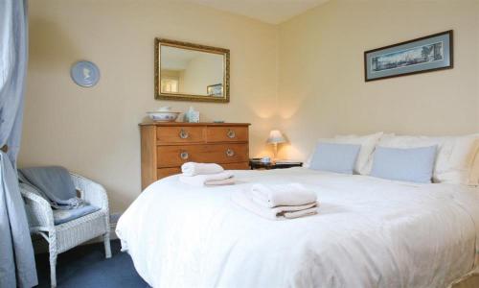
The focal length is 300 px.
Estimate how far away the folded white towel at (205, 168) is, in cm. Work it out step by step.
Endpoints: (180, 169), (224, 169)
True span ~ 30.2 cm
Apparent span = 224 - 180 = 44 px
Distance = focal length * true span / apparent span = 300 * 30.2 / 44 = 205.9 cm
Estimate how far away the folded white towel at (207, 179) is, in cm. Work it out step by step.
Endpoints: (180, 181), (233, 177)
True span ~ 34.9 cm
Apparent span = sqrt((233 - 180)**2 + (181 - 177)**2) = 53 px
Distance = focal length * true span / apparent span = 300 * 34.9 / 53 = 197.5 cm
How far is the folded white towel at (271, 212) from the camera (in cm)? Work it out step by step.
Endpoints: (232, 197), (317, 211)
True span ~ 35.9 cm
Apparent span = sqrt((317 - 232)**2 + (211 - 197)**2) = 86 px
Distance = focal length * true span / apparent span = 300 * 35.9 / 86 = 125.2 cm
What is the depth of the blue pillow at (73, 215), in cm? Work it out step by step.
Endpoints: (53, 218), (100, 208)
True span ~ 37.0 cm
Apparent span = sqrt((100 - 53)**2 + (218 - 208)**2) = 48 px
Distance = focal length * true span / apparent span = 300 * 37.0 / 48 = 231.2 cm
